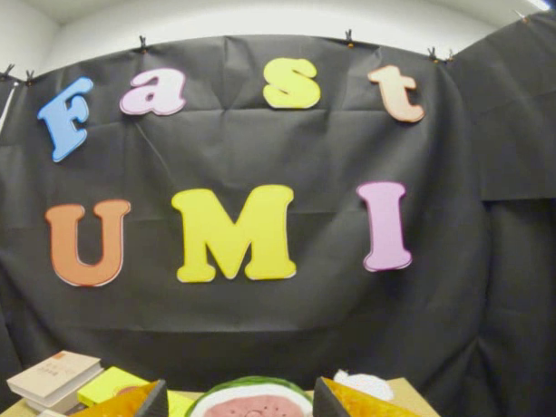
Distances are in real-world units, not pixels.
Kindly provide the distance between the point at (185, 415) and the point at (338, 198). No need to be exact.
~79 cm
please estimate depth for the point at (76, 343)
No need to be exact.
~69 cm
What is the distance between the point at (43, 91) and the point at (73, 151), measured point to point? No need to be exact.
~47 cm
How far away does the point at (73, 151) sit from the point where this was shot? No need to be exact.
~82 cm
Judging from the image, how far is the point at (196, 124) from the point at (76, 343)? No need to be exact.
~92 cm
what depth is the point at (282, 274) at
No need to be exact.
~82 cm
So how much further back is the point at (43, 91) than the point at (185, 415), then? No need to be exact.
~36 cm
